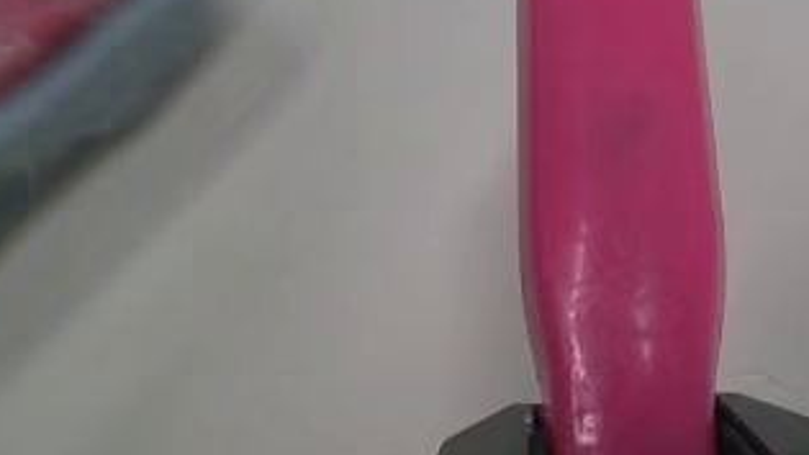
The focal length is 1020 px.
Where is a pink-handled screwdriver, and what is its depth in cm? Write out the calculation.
Position in the image: (622, 286)
Endpoints: (546, 396), (712, 390)
Size in pixels = √((712 − 546)² + (396 − 390)²) = 166 px
Physical size ≈ 1.5 cm
Depth = focal length × physical size ÷ size in pixels = 1020 × 1.5 ÷ 166 = 9.2 cm
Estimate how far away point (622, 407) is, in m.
0.092
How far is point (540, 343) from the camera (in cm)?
9.9
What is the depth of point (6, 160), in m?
0.188
